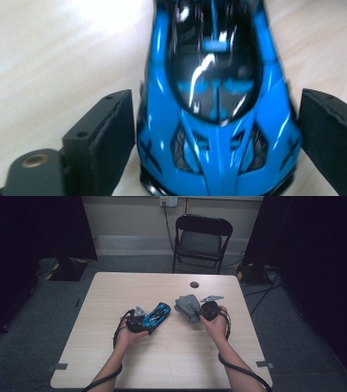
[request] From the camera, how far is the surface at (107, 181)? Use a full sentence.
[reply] The camera's distance to the surface at (107, 181) comes out to 2.9 inches.
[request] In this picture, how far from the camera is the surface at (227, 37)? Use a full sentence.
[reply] The camera's distance to the surface at (227, 37) comes out to 4.4 inches.
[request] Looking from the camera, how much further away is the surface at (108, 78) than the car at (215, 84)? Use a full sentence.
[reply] In this image, the surface at (108, 78) is behind the car at (215, 84) by roughly 1.4 inches.
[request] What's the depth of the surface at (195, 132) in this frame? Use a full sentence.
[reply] From where the picture was taken, the surface at (195, 132) is about 3.8 inches away.
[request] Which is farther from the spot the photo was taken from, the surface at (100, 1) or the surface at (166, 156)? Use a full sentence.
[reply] Looking at the surface at (100, 1) and the surface at (166, 156), the one further back is the surface at (100, 1).
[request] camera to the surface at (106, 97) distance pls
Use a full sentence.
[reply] The surface at (106, 97) has a depth from the camera of 3.5 inches.
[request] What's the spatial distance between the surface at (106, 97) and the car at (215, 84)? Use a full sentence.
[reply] The surface at (106, 97) and the car at (215, 84) are 1.8 inches apart.
